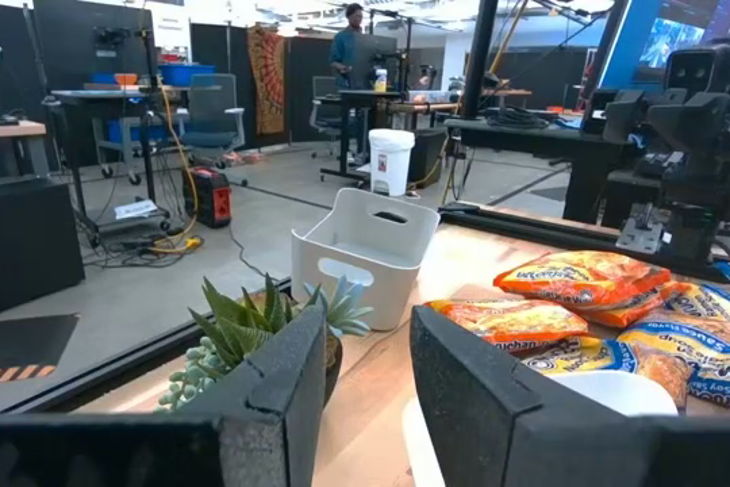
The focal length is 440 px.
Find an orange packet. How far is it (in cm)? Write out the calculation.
Position in the image: (588, 279)
Opposite edges: (495, 280), (669, 280)
Size in the image = 669 - 495 = 174 px
Physical size: about 18.9 cm
Depth = focal length * physical size / size in the image = 440 * 18.9 / 174 = 47.8 cm
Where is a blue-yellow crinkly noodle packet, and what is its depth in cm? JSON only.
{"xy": [714, 344], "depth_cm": 39.3}
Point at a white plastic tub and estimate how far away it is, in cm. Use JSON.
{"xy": [367, 244], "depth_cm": 61.4}
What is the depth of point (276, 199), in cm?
403.5
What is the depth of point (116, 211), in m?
3.095
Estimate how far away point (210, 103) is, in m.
4.035
